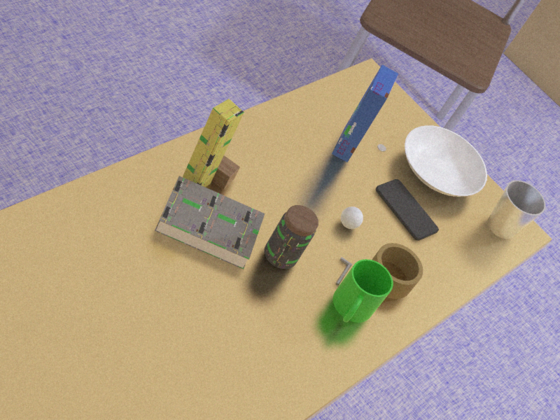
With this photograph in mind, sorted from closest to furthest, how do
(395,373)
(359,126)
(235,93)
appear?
(359,126)
(395,373)
(235,93)

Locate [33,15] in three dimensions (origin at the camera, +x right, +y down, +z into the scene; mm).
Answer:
(-781, -619, 3113)

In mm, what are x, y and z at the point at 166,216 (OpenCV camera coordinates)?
(-196, 12, 1701)

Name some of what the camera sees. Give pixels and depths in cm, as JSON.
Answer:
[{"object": "bowl", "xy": [445, 161], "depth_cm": 210.4}, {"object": "mug", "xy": [358, 299], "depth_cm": 168.1}]

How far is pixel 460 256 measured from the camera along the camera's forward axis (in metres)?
1.94

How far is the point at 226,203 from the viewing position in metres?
1.77

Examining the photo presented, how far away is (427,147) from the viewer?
2103 mm

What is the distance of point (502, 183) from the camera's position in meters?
3.43

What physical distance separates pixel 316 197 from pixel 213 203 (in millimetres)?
240

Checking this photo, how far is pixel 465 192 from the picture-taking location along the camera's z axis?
2.04m

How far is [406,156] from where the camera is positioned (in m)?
2.02

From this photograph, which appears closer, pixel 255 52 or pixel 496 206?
pixel 496 206

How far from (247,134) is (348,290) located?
16.43 inches

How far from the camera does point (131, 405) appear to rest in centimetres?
148.8

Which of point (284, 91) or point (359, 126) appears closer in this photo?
point (359, 126)

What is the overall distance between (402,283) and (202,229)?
1.237ft

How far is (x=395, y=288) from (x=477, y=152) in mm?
463

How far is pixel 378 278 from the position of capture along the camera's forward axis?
1753mm
